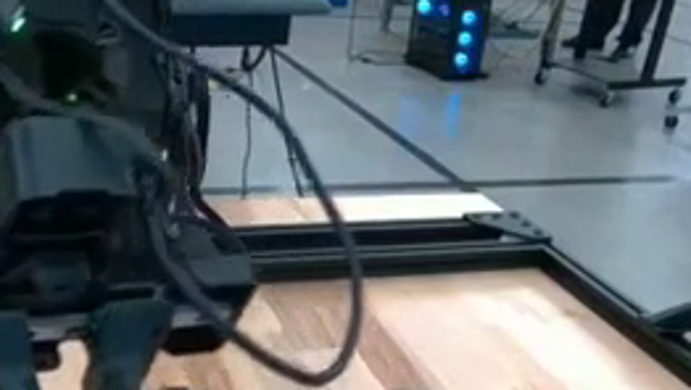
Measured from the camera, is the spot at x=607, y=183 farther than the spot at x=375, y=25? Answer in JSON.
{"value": false}
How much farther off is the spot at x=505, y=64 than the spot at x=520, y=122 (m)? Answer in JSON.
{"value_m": 1.01}
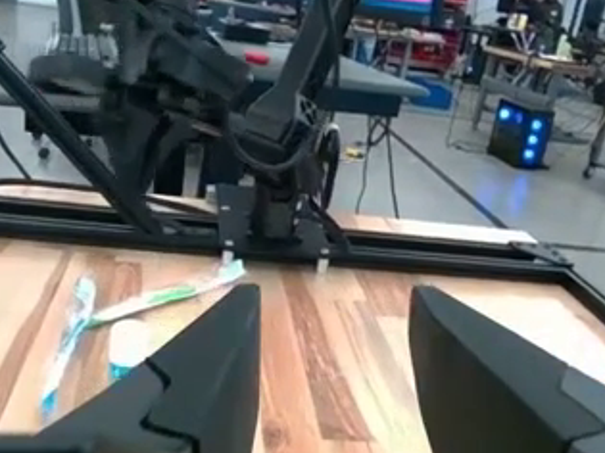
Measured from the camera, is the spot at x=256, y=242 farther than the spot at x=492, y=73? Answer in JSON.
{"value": false}
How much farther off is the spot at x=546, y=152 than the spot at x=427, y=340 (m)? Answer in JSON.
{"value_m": 5.00}
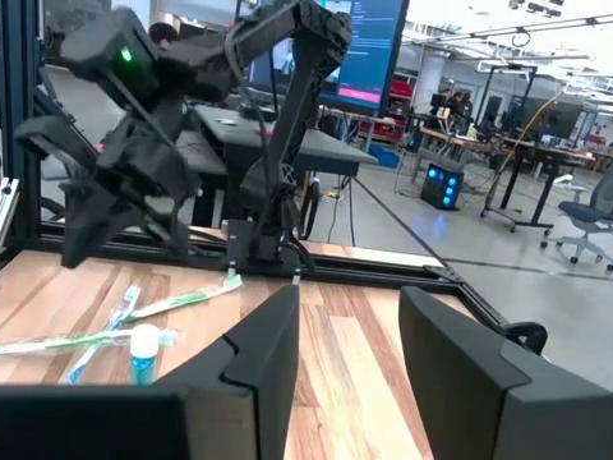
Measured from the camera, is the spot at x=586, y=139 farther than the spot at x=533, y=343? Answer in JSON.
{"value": true}
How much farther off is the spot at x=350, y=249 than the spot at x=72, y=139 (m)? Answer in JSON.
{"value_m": 0.51}
